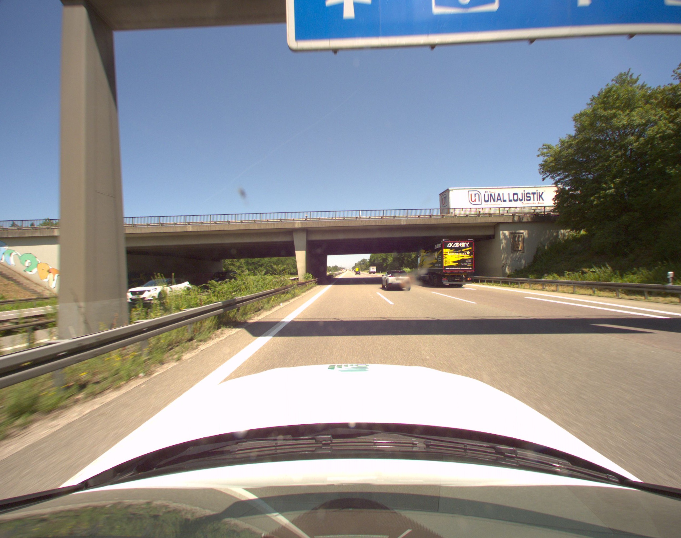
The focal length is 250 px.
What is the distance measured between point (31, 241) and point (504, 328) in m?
38.6

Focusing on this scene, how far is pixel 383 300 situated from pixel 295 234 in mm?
15968

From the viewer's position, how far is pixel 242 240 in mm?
26428

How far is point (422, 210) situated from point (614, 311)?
1879 centimetres

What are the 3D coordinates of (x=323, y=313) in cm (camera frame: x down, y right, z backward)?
(164, -78, -927)

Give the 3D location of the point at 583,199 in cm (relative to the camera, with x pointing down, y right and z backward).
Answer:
(-544, 1925, -2061)

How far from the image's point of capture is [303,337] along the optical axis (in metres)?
5.81

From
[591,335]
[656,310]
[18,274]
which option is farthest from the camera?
[18,274]

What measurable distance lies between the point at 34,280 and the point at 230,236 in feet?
60.1

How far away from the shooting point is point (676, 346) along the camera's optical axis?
4.86 metres

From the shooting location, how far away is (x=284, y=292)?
567 inches

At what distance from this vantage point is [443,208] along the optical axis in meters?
26.3

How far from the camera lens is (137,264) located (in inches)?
1226

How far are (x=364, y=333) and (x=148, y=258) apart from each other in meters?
37.3

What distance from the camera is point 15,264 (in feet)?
79.2

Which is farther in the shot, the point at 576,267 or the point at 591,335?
the point at 576,267

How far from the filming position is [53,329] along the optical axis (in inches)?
209

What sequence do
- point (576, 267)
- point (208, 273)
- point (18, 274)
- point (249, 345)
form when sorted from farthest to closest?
point (208, 273)
point (18, 274)
point (576, 267)
point (249, 345)

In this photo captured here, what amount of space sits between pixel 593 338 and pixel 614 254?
67.1 ft

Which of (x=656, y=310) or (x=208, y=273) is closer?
(x=656, y=310)

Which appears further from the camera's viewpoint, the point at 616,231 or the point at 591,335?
the point at 616,231

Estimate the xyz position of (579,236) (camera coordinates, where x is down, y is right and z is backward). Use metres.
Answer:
(-2.94, 22.61, -24.57)

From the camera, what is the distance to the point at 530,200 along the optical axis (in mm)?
29537
